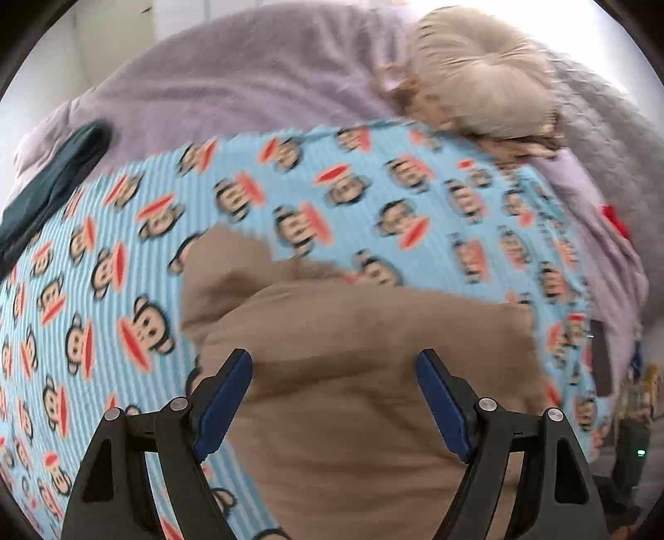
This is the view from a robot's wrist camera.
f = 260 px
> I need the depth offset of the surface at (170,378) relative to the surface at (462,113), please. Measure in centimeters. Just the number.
-19
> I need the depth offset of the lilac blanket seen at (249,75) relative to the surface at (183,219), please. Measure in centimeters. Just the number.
17
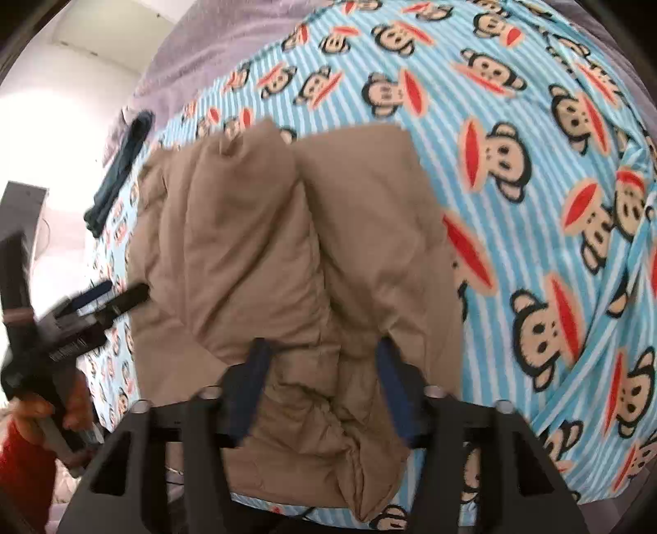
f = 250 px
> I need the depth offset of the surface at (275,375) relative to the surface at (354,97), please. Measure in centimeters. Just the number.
-12
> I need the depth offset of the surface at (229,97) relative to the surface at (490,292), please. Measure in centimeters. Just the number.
20
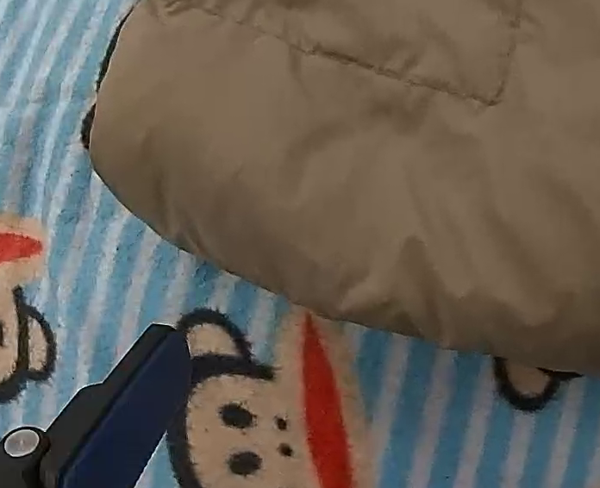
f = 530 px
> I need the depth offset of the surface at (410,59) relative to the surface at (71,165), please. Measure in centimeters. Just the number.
-7
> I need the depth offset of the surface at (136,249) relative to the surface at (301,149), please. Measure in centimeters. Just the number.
6
